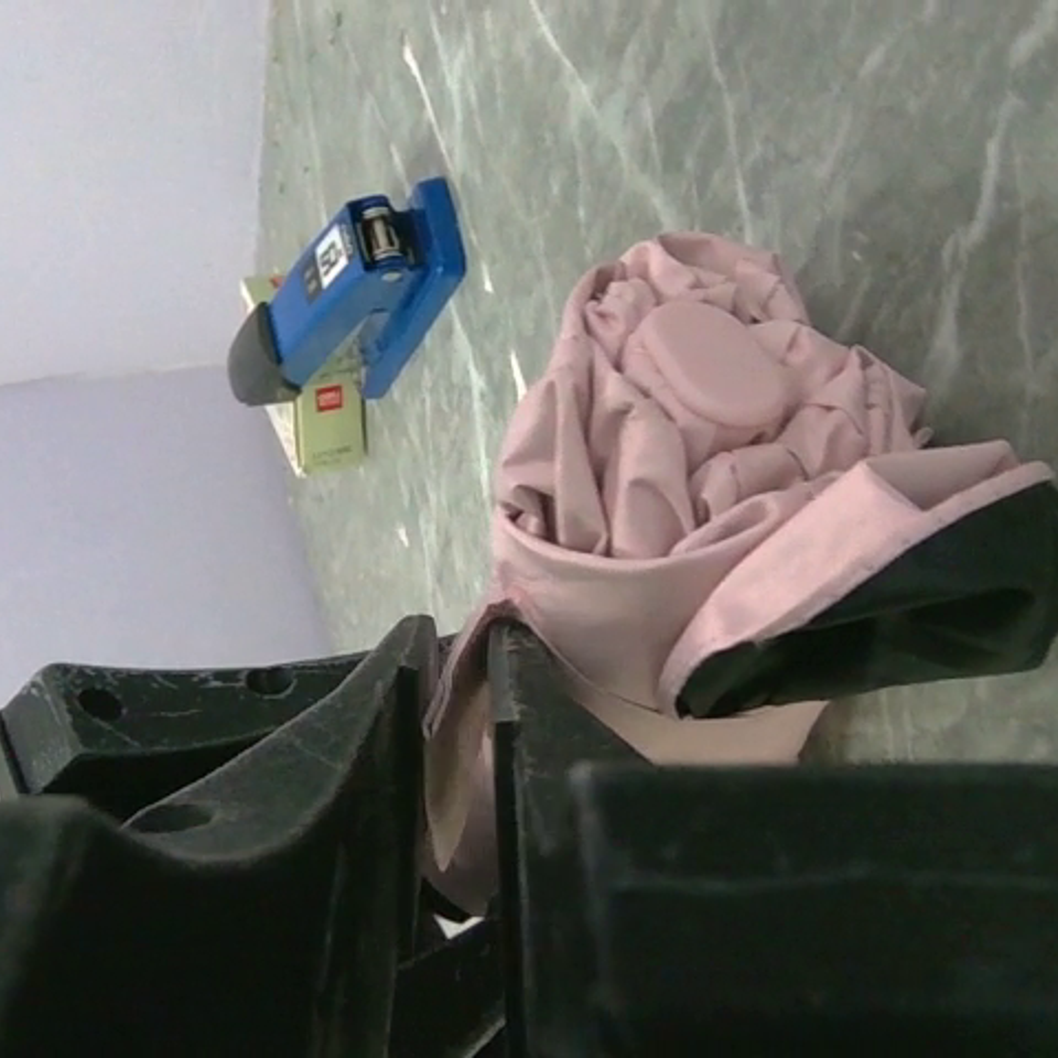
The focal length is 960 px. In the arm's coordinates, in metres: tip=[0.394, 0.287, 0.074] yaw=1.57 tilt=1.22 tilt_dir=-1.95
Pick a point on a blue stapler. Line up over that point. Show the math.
Blue stapler: at (378, 274)
Going straight down, the gripper lands at: (810, 564)
Error right in the picture ≈ -0.171 m
Error up in the picture ≈ 0.013 m
Picture right, in the arm's axes = (cos(yaw), sin(yaw)) = (cos(1.57), sin(1.57)) = (0.001, 1.000)
Picture up, in the arm's axes = (-sin(yaw), cos(yaw)) = (-1.000, 0.001)
Move = error right × picture right + error up × picture up = -0.171 × (0.001, 1.000) + 0.013 × (-1.000, 0.001) = (-0.013, -0.171) m
New position = tip + move = (0.394, 0.287) + (-0.013, -0.171) = (0.381, 0.116) m
Length of the move = √((-0.013)² + (-0.171)²) = 0.171 m
Lined up before the move (within 0.02 m)? 0.171 ≥ 0.02, so no
